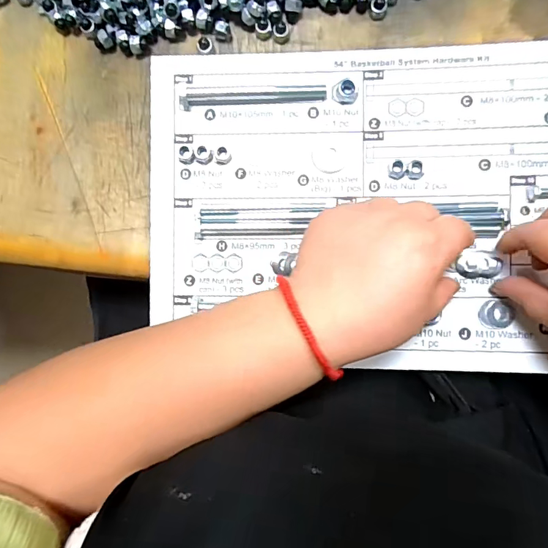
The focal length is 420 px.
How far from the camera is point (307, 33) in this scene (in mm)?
332

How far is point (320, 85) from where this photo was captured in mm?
324

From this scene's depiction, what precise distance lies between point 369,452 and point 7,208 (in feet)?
1.08

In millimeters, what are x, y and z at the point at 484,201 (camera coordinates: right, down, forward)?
(155, -54, 314)

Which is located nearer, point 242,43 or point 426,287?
point 426,287

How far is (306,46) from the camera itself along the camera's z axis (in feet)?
1.08

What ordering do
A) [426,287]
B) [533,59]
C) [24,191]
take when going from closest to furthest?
[426,287] → [533,59] → [24,191]

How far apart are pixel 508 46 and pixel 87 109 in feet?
1.08

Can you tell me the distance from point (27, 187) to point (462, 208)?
1.119ft

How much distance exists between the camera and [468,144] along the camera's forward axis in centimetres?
31.8

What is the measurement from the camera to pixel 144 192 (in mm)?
340

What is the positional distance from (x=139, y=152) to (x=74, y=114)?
0.06m

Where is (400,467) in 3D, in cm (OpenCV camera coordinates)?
(5.6, 8.6, 18.9)

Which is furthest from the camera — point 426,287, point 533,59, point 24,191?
point 24,191

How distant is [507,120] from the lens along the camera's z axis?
31.4 cm

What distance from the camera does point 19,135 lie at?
1.135 ft

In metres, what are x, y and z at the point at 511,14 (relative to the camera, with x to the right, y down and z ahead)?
(0.180, -0.196, 0.322)

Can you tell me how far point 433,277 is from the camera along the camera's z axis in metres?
0.23

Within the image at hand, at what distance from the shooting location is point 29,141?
0.35m

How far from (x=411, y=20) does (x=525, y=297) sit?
0.22 meters

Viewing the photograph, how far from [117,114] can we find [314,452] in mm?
296

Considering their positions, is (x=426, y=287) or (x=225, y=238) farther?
(x=225, y=238)
